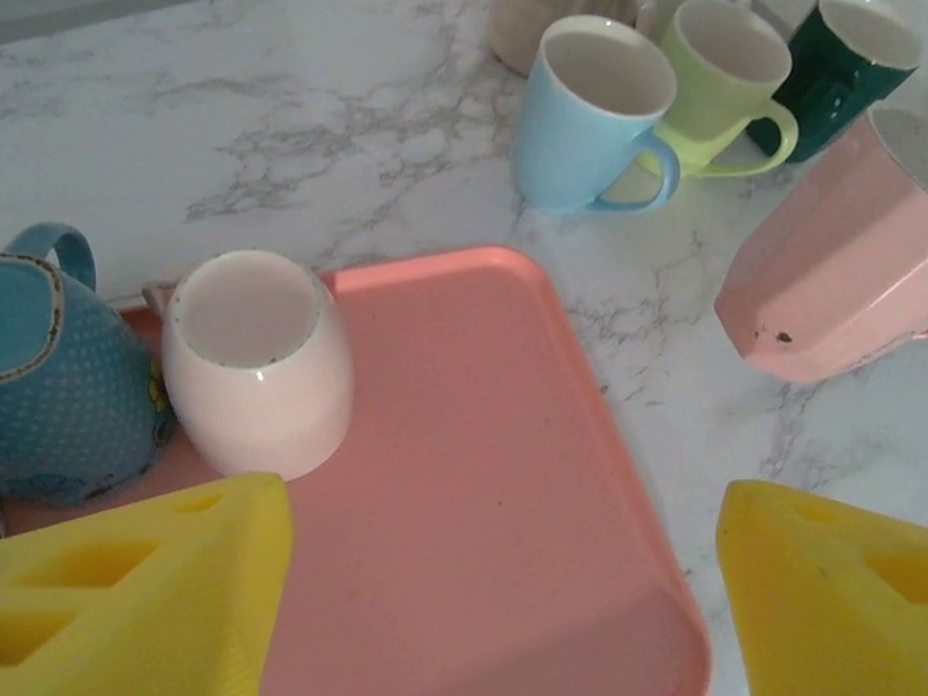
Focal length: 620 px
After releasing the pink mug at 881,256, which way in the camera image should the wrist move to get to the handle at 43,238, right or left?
left

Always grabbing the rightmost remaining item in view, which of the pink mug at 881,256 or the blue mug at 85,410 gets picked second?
the blue mug

